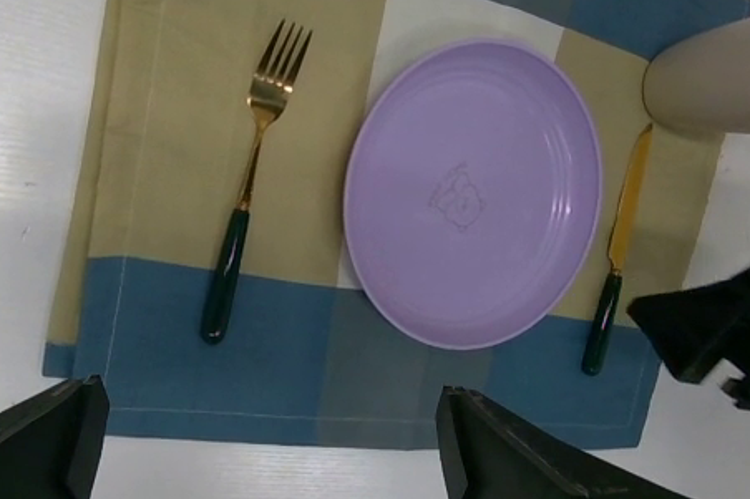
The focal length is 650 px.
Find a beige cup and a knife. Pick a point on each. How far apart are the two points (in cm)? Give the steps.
Beige cup: at (742, 72), depth ≈ 40.2 cm
Knife: at (618, 254), depth ≈ 50.2 cm
Gap in the image plane ≈ 10.7 cm
Depth gap = 50.2 - 40.2 = 10.0 cm
Total distance = sqrt(gap in the image plane^2 + depth gap^2) = sqrt(10.7^2 + 10.0^2) = 14.6 cm
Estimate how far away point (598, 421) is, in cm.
53.9
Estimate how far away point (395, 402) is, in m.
0.463
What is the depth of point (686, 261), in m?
0.533
